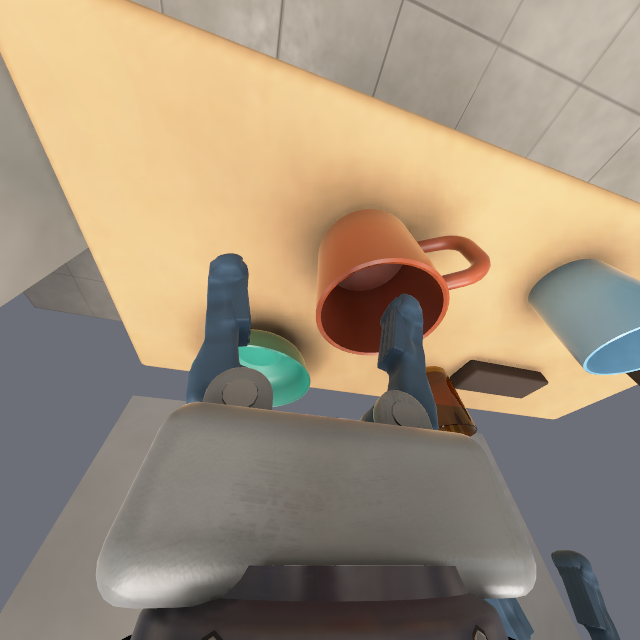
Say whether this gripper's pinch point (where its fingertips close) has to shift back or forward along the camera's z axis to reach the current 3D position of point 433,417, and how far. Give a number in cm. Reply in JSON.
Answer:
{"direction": "back", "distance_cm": 4.6}

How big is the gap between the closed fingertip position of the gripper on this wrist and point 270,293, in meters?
0.140

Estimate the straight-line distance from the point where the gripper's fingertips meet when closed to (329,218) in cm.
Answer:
10.2

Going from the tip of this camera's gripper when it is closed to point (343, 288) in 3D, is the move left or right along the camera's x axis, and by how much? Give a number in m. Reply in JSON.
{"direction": "right", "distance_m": 0.024}

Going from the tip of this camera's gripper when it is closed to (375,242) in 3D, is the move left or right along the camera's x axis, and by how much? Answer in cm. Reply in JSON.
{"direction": "right", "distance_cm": 3.4}

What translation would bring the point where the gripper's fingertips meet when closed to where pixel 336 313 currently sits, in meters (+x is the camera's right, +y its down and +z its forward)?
(0.014, 0.009, 0.081)

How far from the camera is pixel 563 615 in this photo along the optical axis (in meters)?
1.781

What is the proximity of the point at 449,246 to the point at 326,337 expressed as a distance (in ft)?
0.392

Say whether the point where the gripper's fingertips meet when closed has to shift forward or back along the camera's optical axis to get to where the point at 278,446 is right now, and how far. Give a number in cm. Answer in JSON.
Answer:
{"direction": "back", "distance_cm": 7.9}

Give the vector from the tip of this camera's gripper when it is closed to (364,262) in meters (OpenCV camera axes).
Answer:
(0.025, -0.017, 0.007)

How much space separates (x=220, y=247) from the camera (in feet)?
0.698

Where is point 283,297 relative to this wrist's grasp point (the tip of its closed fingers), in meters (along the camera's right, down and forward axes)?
(-0.040, -0.010, 0.132)

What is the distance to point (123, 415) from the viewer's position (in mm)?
1923

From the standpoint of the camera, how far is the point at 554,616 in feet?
5.782

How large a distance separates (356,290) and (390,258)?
0.114 meters

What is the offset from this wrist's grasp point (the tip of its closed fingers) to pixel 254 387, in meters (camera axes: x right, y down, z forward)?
(-0.019, 0.034, -0.057)

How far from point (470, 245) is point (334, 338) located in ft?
0.388

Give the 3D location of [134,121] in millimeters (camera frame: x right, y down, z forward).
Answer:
(-121, -129, 151)

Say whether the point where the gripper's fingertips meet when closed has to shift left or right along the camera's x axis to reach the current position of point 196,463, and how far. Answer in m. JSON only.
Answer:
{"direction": "left", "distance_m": 0.020}

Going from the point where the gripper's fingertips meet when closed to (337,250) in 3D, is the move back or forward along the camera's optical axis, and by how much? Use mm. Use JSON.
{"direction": "forward", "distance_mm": 35}
